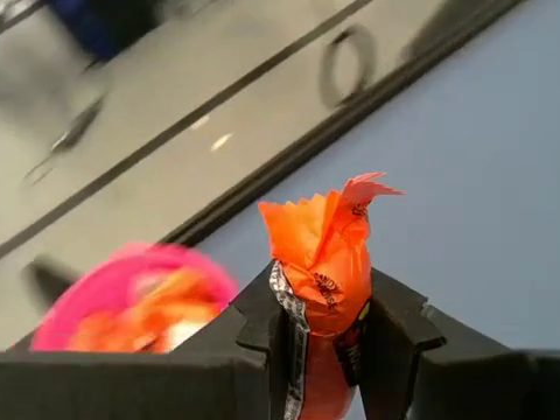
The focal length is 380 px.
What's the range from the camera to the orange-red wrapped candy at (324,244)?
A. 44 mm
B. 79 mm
B
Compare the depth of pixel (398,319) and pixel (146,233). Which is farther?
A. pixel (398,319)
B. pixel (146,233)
B
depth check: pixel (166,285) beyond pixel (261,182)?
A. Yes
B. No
B
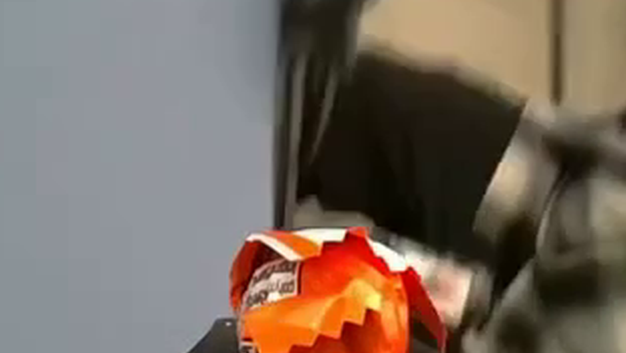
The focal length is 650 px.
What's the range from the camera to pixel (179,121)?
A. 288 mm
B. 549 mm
A
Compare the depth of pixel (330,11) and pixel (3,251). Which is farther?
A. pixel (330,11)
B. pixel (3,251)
A
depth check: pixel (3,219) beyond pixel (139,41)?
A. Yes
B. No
B
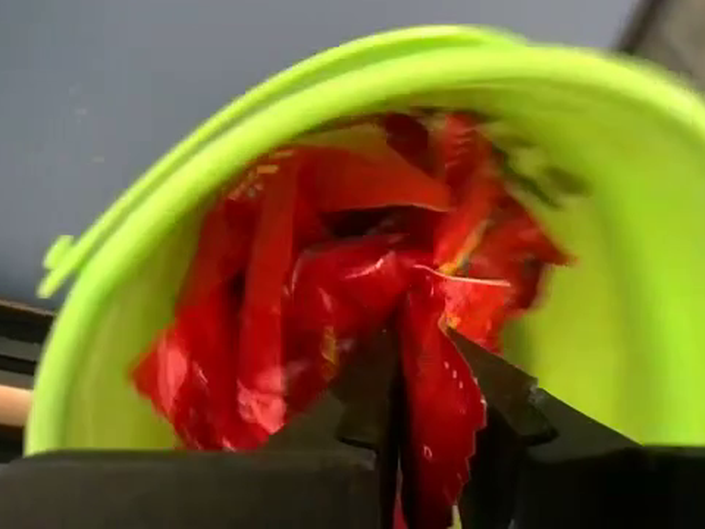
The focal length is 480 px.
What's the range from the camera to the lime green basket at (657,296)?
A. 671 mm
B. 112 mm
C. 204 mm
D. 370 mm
B
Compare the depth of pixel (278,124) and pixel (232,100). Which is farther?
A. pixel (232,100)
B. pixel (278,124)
A
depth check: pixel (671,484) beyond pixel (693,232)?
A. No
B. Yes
A
